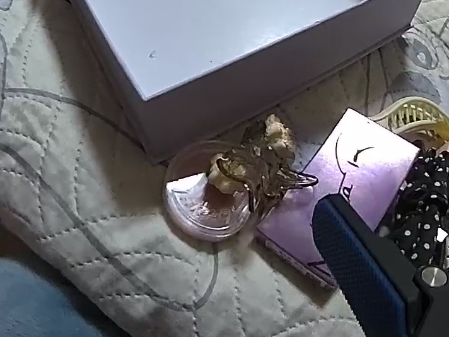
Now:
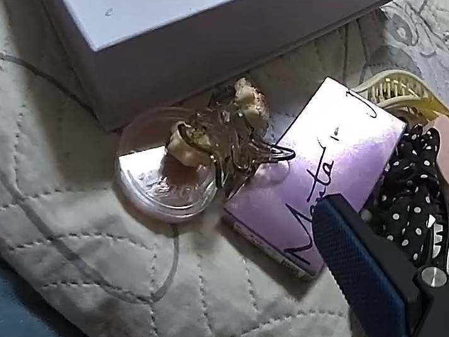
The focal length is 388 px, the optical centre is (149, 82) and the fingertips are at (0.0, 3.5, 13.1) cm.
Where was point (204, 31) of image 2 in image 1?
[240, 75]
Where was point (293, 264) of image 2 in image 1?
[316, 276]
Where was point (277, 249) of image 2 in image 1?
[302, 263]
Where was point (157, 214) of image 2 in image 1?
[199, 234]
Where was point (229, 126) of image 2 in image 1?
[259, 160]
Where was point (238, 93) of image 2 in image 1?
[268, 128]
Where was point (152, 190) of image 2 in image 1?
[195, 214]
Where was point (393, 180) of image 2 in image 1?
[407, 200]
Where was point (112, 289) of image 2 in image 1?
[160, 299]
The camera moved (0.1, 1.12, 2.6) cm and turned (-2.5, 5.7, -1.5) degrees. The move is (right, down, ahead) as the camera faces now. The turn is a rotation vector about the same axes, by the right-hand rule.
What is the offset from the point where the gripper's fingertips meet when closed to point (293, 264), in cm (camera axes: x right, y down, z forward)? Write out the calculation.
In image 1: (316, 276)
Lens distortion: too large to triangulate
Depth by eye ≈ 13.7 cm
Right of the camera ≈ 5.8 cm
Down from the camera ≈ 7.4 cm
From the fingertips = (right, down, depth) - fingertips = (5.8, 7.4, 13.7) - (0.0, 3.5, 13.1) = (5.8, 3.9, 0.6) cm
Would the fingertips close on that exact spot? no
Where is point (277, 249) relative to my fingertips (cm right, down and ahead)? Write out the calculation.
In image 1: (302, 263)
Lens distortion: too large to triangulate
Depth by eye ≈ 14.1 cm
Right of the camera ≈ 5.2 cm
Down from the camera ≈ 6.8 cm
From the fingertips = (right, down, depth) - fingertips = (5.2, 6.8, 14.1) - (0.0, 3.5, 13.1) = (5.2, 3.3, 1.0) cm
Would the fingertips close on that exact spot? no
